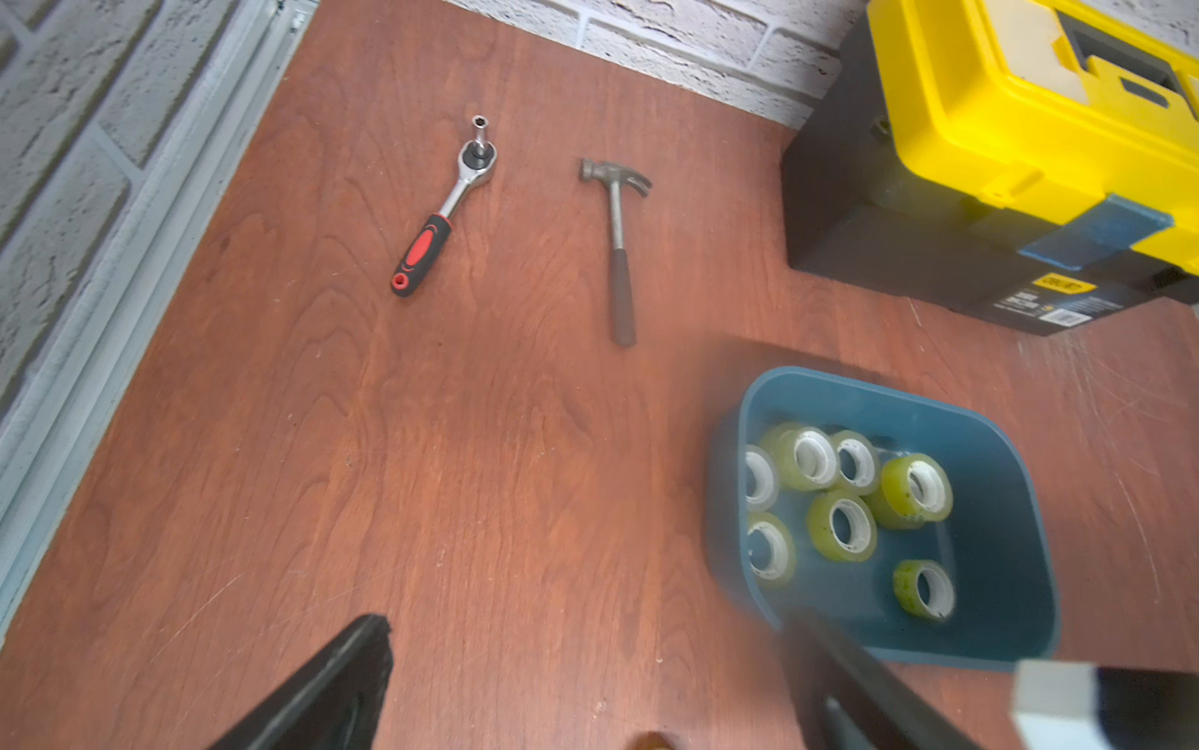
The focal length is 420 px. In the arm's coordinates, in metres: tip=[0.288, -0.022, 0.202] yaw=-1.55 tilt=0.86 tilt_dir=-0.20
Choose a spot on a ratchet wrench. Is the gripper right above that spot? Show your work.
Ratchet wrench: pixel (476, 157)
Where the gripper would land: (518, 580)
Offset right in the image ≈ -0.055 m
Offset up in the image ≈ 0.306 m
Image right, in the arm's axes = (cos(yaw), sin(yaw)) = (cos(-1.55), sin(-1.55)) = (0.021, -1.000)
Image up, in the arm's axes = (-sin(yaw), cos(yaw)) = (1.000, 0.021)
Move = offset right × image right + offset up × image up = -0.055 × (0.021, -1.000) + 0.306 × (1.000, 0.021) = (0.305, 0.061) m
Goal = tip + move = (0.288, -0.022) + (0.305, 0.061) = (0.593, 0.039) m
Distance to move = √(0.305² + 0.061²) = 0.311 m
Lined up (within 0.02 m)? 0.311 ≥ 0.02, so no
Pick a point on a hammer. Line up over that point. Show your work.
Hammer: pixel (609, 173)
Where the gripper would land: (518, 580)
Offset right in the image ≈ 0.062 m
Offset up in the image ≈ 0.318 m
Image right, in the arm's axes = (cos(yaw), sin(yaw)) = (cos(-1.55), sin(-1.55)) = (0.021, -1.000)
Image up, in the arm's axes = (-sin(yaw), cos(yaw)) = (1.000, 0.021)
Move = offset right × image right + offset up × image up = 0.062 × (0.021, -1.000) + 0.318 × (1.000, 0.021) = (0.319, -0.055) m
Goal = tip + move = (0.288, -0.022) + (0.319, -0.055) = (0.607, -0.077) m
Distance to move = √(0.319² + (-0.055)²) = 0.324 m
Already lined up (within 0.02 m)? 0.324 ≥ 0.02, so no
